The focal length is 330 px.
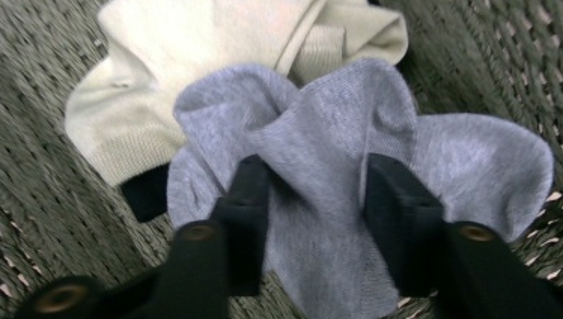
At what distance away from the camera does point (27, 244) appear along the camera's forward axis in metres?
0.169

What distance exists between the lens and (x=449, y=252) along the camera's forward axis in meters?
0.065

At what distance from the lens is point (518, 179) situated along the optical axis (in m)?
0.122

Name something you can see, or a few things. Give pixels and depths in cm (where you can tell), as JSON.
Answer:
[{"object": "cream sock", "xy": [199, 30], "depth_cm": 13.1}, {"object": "grey sock", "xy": [333, 166]}]

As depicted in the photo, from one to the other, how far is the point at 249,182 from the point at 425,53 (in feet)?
0.425

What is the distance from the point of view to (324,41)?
0.121 meters

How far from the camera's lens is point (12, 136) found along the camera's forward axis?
0.167 metres

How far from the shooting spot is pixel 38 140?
16.7 centimetres

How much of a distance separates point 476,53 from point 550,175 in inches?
3.07

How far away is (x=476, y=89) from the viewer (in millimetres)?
167

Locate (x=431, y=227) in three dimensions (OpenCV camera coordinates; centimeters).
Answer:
(3.3, 1.5, 7.1)

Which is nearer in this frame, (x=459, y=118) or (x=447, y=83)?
(x=459, y=118)

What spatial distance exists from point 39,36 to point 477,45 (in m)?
0.218

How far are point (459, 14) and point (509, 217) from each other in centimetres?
10.4

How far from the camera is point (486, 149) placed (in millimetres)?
126

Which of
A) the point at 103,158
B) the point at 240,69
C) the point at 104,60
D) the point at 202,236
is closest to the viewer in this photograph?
the point at 202,236

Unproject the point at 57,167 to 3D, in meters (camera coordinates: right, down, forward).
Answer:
(-0.115, 0.004, 0.170)

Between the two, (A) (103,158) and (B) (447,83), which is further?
(B) (447,83)
